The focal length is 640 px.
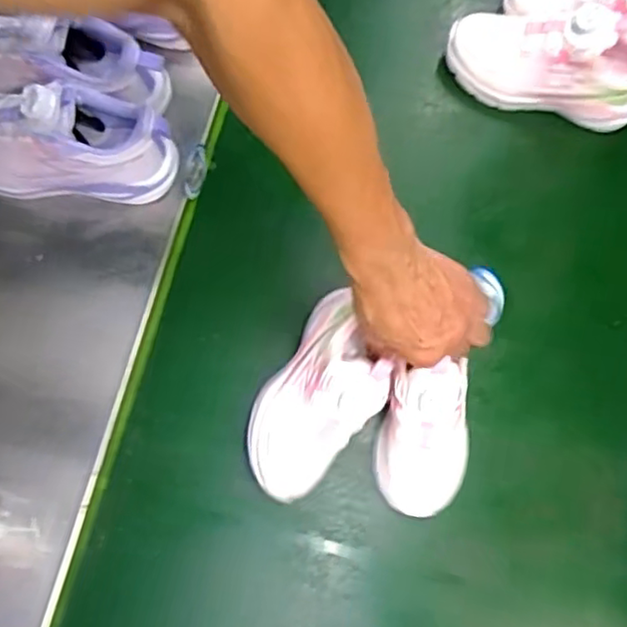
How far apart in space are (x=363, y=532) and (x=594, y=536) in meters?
0.22

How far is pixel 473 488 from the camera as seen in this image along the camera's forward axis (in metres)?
0.61

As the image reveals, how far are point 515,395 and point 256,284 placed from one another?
0.28 metres

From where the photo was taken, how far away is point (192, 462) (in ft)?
2.01

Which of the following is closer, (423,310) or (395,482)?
(423,310)

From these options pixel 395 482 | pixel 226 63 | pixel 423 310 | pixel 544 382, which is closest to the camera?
pixel 226 63

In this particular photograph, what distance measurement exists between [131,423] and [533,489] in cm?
39.1

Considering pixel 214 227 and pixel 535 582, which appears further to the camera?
pixel 214 227

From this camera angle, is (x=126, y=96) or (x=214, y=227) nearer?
(x=126, y=96)

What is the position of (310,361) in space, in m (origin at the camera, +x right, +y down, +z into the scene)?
(-0.003, 0.043, 0.558)

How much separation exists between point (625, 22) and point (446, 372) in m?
0.38

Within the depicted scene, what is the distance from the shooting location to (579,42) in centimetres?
61.6

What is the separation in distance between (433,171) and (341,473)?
13.10 inches

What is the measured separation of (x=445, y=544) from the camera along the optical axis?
59.8 centimetres

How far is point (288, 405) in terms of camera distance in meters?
0.56

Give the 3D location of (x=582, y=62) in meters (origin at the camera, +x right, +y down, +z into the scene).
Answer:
(0.262, -0.244, 0.622)

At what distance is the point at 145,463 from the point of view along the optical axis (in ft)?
2.01

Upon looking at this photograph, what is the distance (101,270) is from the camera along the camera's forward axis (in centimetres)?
63.5

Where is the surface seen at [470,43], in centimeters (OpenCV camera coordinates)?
(16.4, -28.2, 67.2)

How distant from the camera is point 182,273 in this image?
2.167 feet

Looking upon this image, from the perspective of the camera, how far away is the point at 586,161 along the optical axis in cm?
69.5

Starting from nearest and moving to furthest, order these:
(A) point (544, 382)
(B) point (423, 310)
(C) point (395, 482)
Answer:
(B) point (423, 310), (C) point (395, 482), (A) point (544, 382)

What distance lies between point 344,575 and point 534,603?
0.598ft
